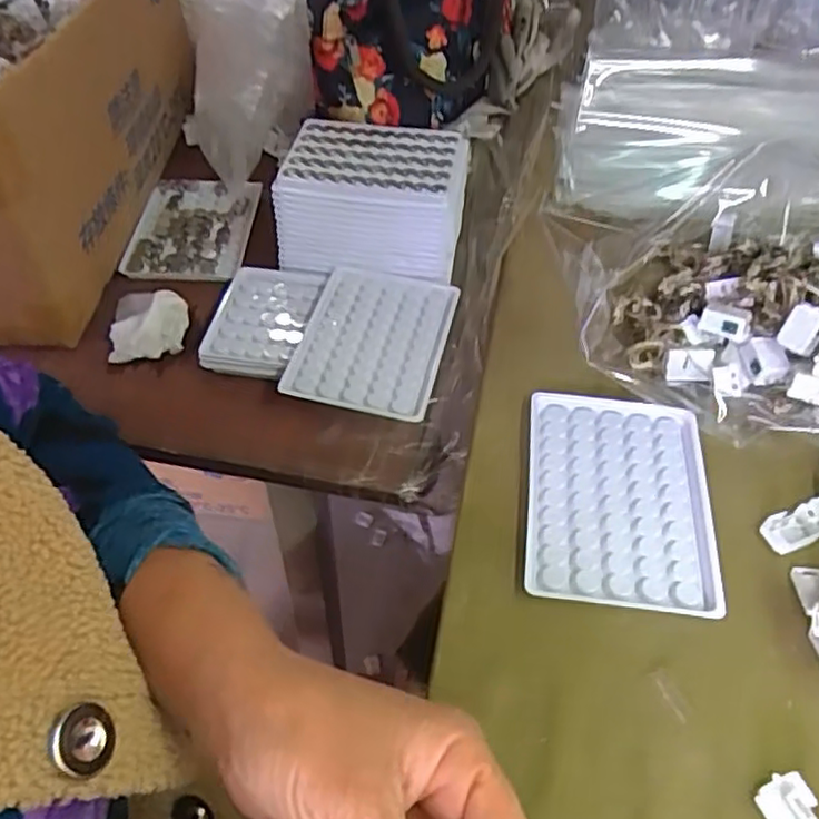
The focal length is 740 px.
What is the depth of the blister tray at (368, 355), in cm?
50.3
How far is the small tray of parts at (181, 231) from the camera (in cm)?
60.2
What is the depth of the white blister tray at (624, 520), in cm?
39.4
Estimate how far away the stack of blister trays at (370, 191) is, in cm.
55.1
